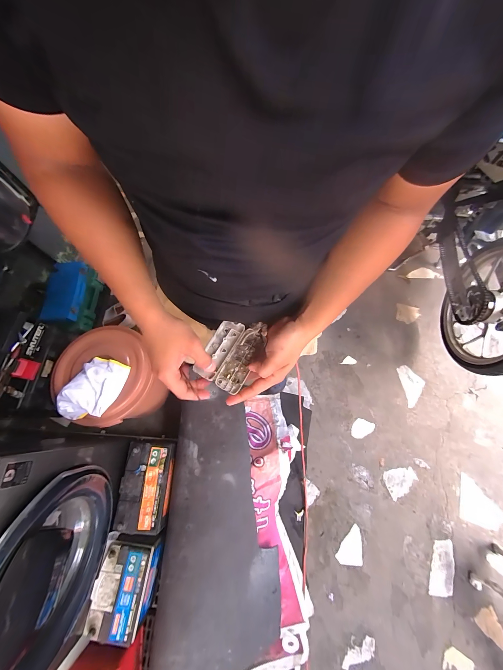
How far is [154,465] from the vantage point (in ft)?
3.123

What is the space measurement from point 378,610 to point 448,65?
1532 mm

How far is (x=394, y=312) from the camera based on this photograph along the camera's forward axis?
142.2 centimetres

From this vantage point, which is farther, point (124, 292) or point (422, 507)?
point (422, 507)

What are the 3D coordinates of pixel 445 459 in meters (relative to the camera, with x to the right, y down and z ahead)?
(0.914, 0.590, 1.157)

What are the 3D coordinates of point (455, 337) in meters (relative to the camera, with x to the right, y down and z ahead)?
(0.943, 0.009, 1.134)

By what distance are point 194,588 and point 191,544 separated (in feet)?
0.407

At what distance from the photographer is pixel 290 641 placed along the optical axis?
0.925 metres

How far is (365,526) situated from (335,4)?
4.741 feet

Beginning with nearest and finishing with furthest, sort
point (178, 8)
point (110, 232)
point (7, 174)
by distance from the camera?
point (178, 8) < point (110, 232) < point (7, 174)

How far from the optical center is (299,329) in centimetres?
38.0

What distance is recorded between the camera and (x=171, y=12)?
13.7cm

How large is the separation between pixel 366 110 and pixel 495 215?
1383 millimetres

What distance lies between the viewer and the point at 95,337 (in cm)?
97.3

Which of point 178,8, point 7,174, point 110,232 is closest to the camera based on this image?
point 178,8

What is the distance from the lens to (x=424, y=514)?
3.514 ft

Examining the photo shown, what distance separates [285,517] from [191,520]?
429 mm

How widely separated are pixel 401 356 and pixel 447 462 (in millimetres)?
529

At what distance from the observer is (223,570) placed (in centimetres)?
82.9

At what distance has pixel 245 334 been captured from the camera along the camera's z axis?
1.408 ft

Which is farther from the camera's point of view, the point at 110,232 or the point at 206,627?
the point at 206,627

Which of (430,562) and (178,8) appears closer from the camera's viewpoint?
(178,8)

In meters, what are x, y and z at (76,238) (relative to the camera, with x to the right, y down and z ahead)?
(-0.218, -0.120, 0.306)
